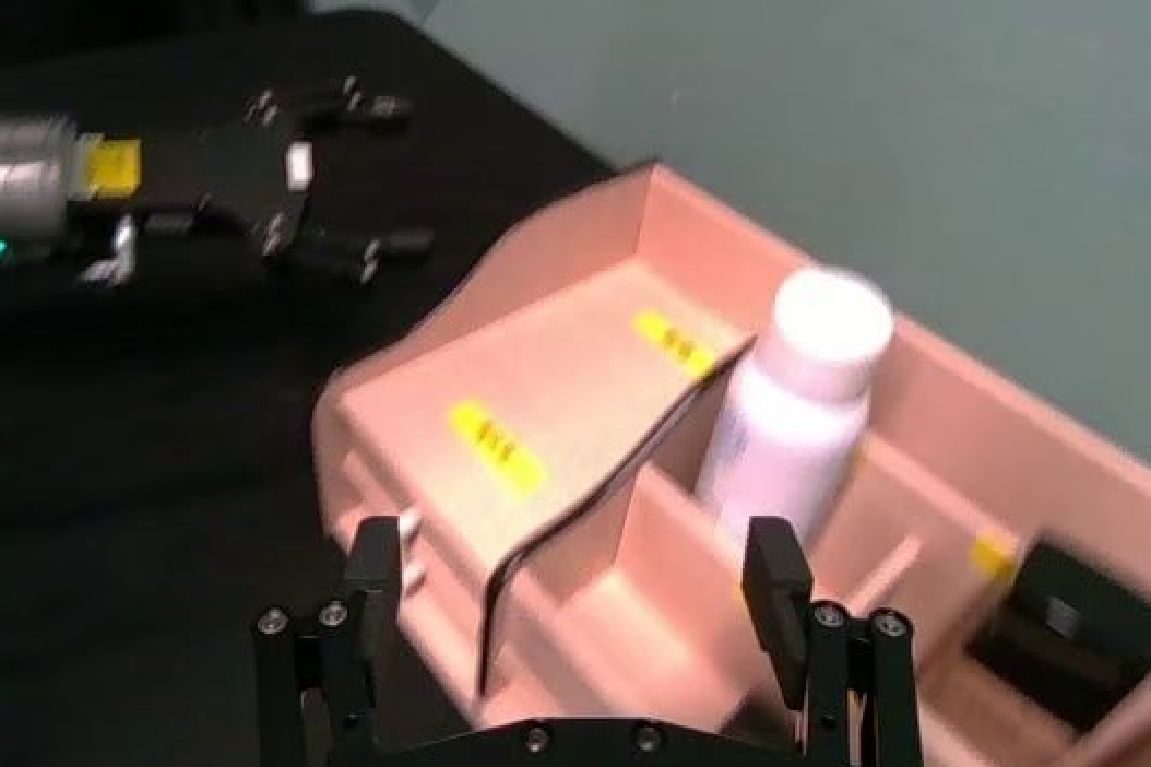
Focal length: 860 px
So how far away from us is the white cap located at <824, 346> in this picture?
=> 241 mm
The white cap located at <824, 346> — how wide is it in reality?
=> 31 mm
